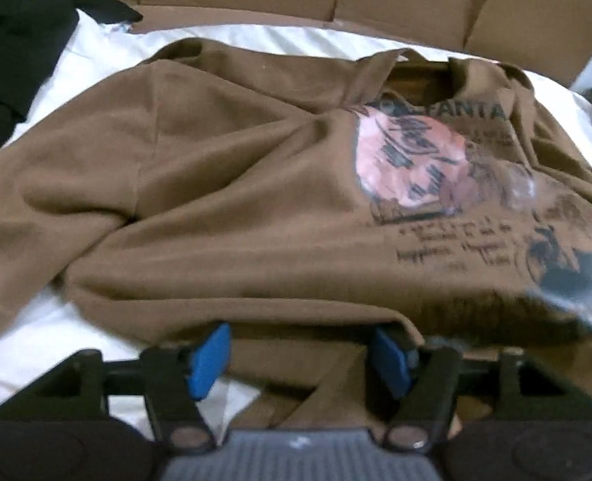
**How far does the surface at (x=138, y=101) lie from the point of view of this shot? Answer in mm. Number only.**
229

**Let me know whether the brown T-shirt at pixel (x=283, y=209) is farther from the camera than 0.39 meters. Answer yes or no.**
No

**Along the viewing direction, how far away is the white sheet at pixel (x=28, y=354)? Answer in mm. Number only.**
159

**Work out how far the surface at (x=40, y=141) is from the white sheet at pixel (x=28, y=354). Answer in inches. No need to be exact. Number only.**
5

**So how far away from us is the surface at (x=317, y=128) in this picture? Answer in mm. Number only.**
222

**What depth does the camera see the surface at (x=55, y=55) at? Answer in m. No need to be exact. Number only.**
0.26

